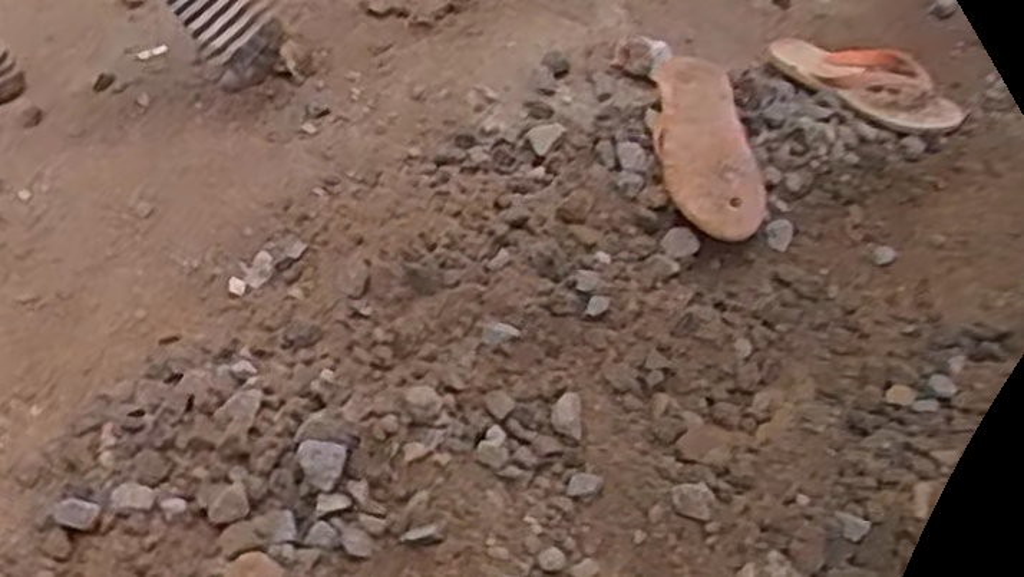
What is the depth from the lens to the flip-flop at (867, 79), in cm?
121.1
